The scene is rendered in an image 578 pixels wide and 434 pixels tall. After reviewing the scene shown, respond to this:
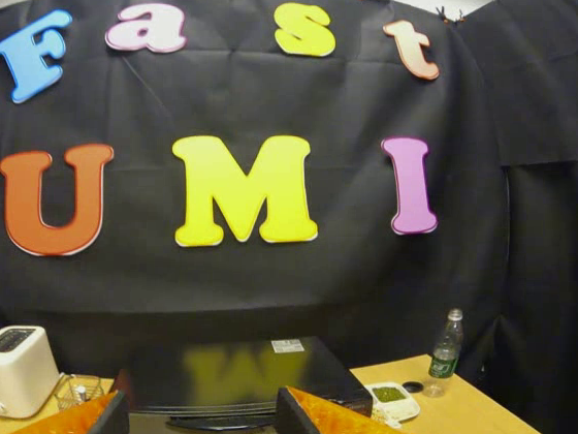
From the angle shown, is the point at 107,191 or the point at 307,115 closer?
the point at 107,191

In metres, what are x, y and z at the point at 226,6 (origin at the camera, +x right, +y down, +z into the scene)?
(-0.136, -0.747, 0.819)

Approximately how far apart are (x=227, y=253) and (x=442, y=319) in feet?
2.250

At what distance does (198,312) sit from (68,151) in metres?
0.553

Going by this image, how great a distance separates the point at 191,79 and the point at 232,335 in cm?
74.4

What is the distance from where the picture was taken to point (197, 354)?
16.85 inches

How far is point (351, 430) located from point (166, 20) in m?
1.066

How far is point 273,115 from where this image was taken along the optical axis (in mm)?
825

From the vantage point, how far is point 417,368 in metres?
0.697

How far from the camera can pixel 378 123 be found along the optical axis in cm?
87.4

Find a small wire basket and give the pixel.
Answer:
(78, 388)

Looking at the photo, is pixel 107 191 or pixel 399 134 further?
pixel 399 134

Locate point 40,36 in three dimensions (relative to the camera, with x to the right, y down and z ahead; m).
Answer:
(-0.681, -0.668, 0.644)

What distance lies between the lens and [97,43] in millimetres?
700

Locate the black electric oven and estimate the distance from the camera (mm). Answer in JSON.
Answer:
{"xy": [222, 391], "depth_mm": 330}

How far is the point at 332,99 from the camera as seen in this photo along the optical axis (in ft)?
2.846

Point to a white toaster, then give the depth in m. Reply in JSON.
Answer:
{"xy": [11, 371], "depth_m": 0.351}

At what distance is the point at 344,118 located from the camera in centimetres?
85.9

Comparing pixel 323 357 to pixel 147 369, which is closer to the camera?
pixel 147 369

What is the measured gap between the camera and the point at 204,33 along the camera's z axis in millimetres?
794
